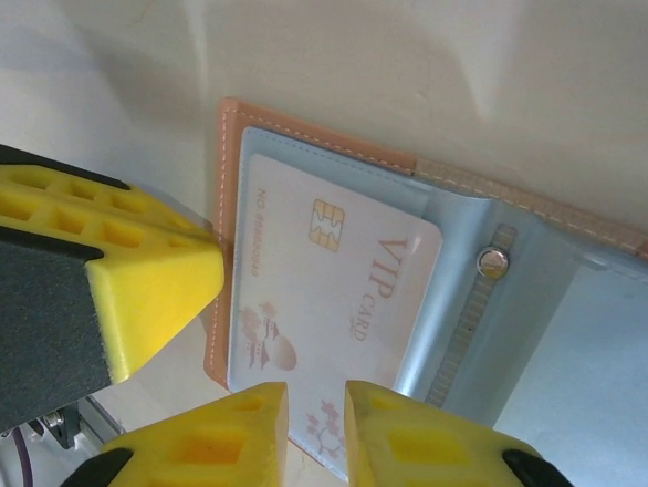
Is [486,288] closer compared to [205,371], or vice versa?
[486,288]

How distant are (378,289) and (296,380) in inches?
1.82

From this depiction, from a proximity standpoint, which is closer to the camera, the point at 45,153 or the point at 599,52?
the point at 599,52

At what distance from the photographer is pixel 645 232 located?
0.076 meters

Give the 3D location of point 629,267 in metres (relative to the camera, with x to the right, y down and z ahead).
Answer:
(0.050, 0.004, 0.072)

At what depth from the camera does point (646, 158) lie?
0.073 m

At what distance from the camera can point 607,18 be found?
0.071 metres

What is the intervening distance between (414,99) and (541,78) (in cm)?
2.4

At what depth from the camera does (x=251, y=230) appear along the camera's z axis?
123 millimetres

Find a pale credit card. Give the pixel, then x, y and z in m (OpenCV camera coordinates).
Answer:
(334,281), at (0.003, 0.010, 0.110)

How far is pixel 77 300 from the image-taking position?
0.096 meters

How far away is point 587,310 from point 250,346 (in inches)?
3.82

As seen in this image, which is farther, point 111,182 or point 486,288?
point 111,182

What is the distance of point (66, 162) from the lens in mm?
192

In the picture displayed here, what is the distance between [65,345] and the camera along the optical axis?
10.0 cm

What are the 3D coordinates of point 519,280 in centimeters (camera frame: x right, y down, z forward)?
(3.7, 0.7, 8.4)

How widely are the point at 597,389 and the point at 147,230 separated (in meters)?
0.106

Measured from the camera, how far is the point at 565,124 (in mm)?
78
